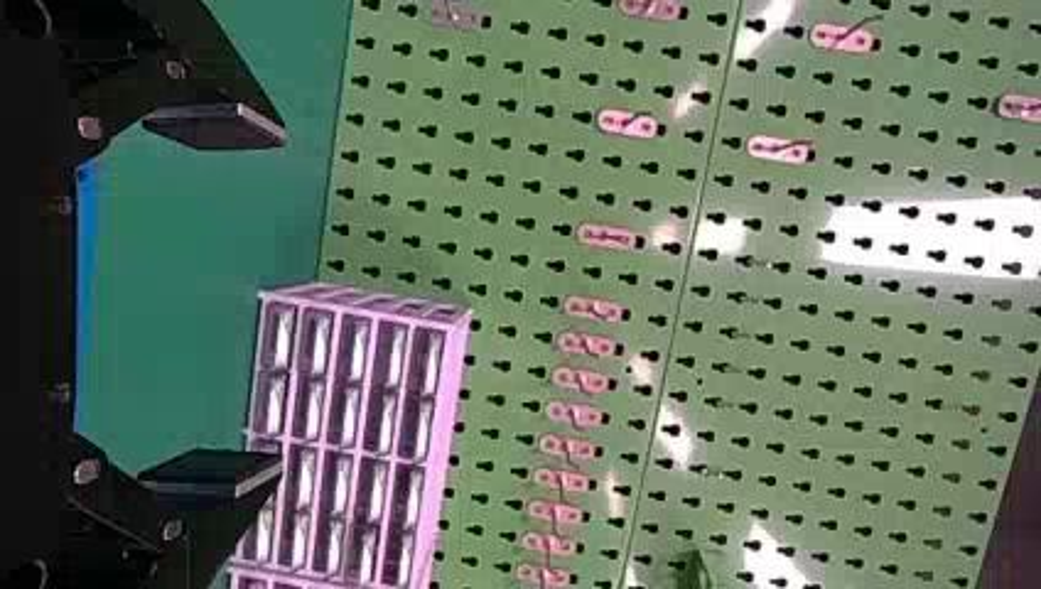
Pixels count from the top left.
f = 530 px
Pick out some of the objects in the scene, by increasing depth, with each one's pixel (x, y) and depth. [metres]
pink storage rack: [357, 391], 0.593 m
pink pegboard hook: [850, 40], 0.673 m
pink pegboard hook: [796, 153], 0.693 m
pink pegboard hook: [642, 126], 0.699 m
green pegboard: [752, 288], 0.715 m
pink pegboard hook: [590, 234], 0.717 m
pink pegboard hook: [585, 307], 0.729 m
pink pegboard hook: [570, 342], 0.735 m
pink pegboard hook: [570, 379], 0.740 m
pink pegboard hook: [578, 415], 0.746 m
pink pegboard hook: [553, 445], 0.752 m
pink pegboard hook: [563, 482], 0.758 m
pink pegboard hook: [546, 511], 0.764 m
pink pegboard hook: [558, 546], 0.769 m

